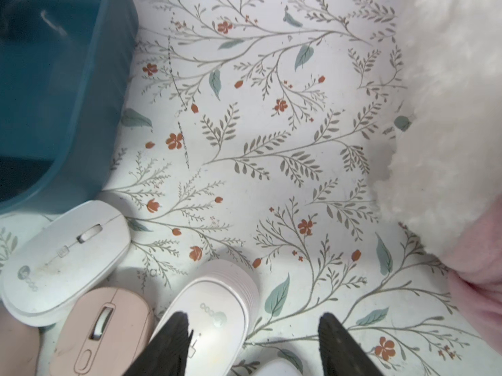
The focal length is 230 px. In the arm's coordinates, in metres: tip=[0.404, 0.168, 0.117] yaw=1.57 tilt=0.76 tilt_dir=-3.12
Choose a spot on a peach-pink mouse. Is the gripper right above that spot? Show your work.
Peach-pink mouse: pixel (98, 337)
Going straight down, the gripper lands at: (256, 304)
Error right in the image ≈ -0.105 m
Error up in the image ≈ -0.019 m
Image right, in the arm's axes = (cos(yaw), sin(yaw)) = (cos(1.57), sin(1.57)) = (0.001, 1.000)
Image up, in the arm's axes = (-sin(yaw), cos(yaw)) = (-1.000, 0.001)
Move = error right × image right + error up × image up = -0.105 × (0.001, 1.000) + (-0.019) × (-1.000, 0.001) = (0.019, -0.105) m
New position = tip + move = (0.404, 0.168) + (0.019, -0.105) = (0.423, 0.063) m
Distance to move = √(0.019² + (-0.105)²) = 0.107 m
Lined up (within 0.02 m)? 0.107 ≥ 0.02, so no
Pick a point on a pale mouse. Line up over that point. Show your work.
Pale mouse: pixel (216, 315)
Going straight down, the gripper lands at: (256, 304)
Error right in the image ≈ -0.027 m
Error up in the image ≈ -0.005 m
Image right, in the arm's axes = (cos(yaw), sin(yaw)) = (cos(1.57), sin(1.57)) = (0.001, 1.000)
Image up, in the arm's axes = (-sin(yaw), cos(yaw)) = (-1.000, 0.001)
Move = error right × image right + error up × image up = -0.027 × (0.001, 1.000) + (-0.005) × (-1.000, 0.001) = (0.005, -0.027) m
New position = tip + move = (0.404, 0.168) + (0.005, -0.027) = (0.409, 0.141) m
Distance to move = √(0.005² + (-0.027)²) = 0.027 m
Lined up before the move (within 0.02 m)? 0.027 ≥ 0.02, so no
